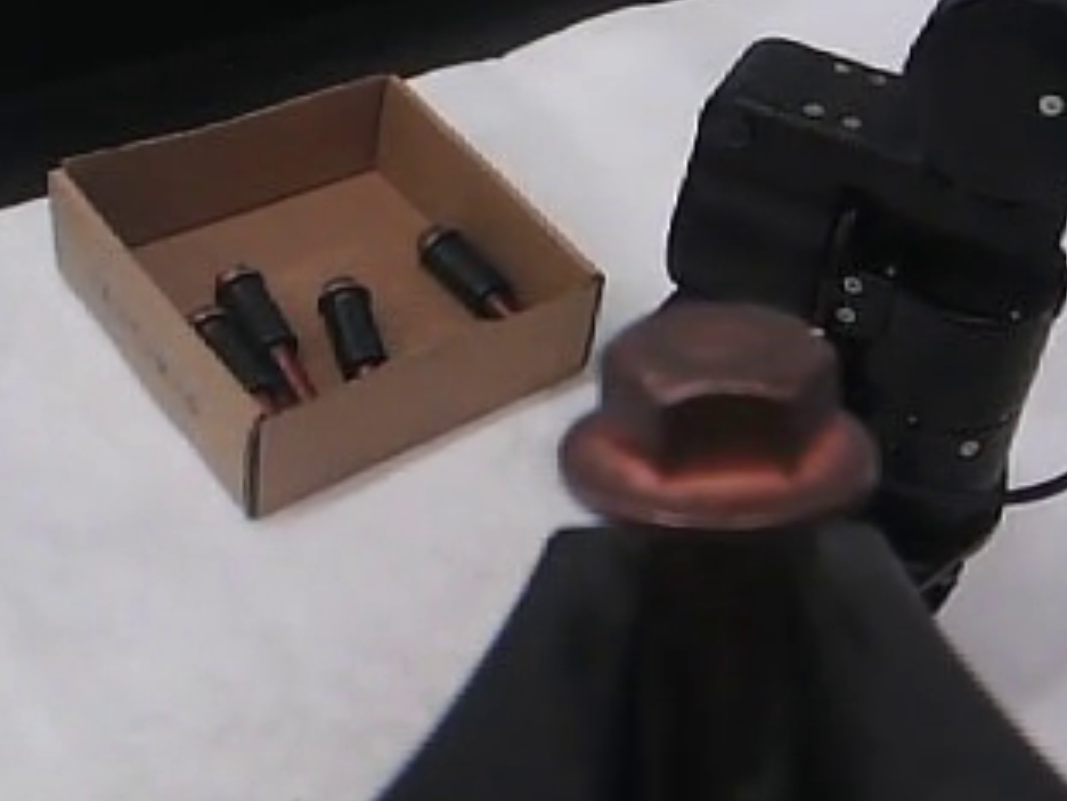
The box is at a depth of 72.8 centimeters.
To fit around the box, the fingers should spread 15.8 centimeters.
